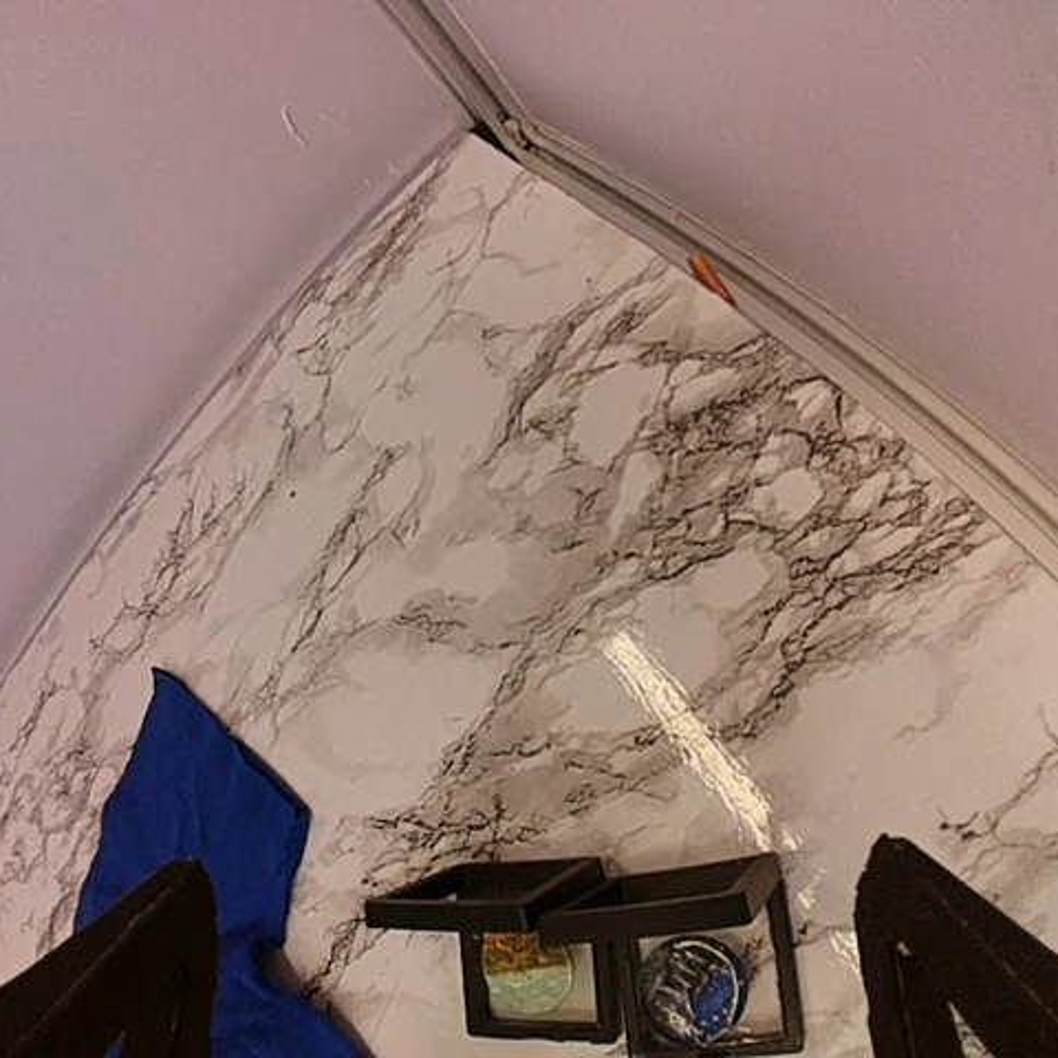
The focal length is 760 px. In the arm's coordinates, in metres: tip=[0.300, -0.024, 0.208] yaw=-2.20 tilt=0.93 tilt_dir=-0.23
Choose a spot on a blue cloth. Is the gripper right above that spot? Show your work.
Blue cloth: pixel (195, 799)
Spot straight below the gripper: (778, 835)
Gap right in the image ~ -0.329 m
Gap up in the image ~ 0.014 m
Image right, in the arm's axes = (cos(yaw), sin(yaw)) = (cos(-2.20), sin(-2.20)) = (-0.589, -0.808)
Image up, in the arm's axes = (-sin(yaw), cos(yaw)) = (0.808, -0.589)
Move = gap right * image right + gap up * image up = -0.329 * (-0.589, -0.808) + 0.014 * (0.808, -0.589) = (0.205, 0.258) m
New position = tip + move = (0.300, -0.024) + (0.205, 0.258) = (0.505, 0.234) m
Length of the move = sqrt(0.205**2 + 0.258**2) = 0.330 m
Lined up (within 0.02 m)? 0.330 >= 0.02, so no
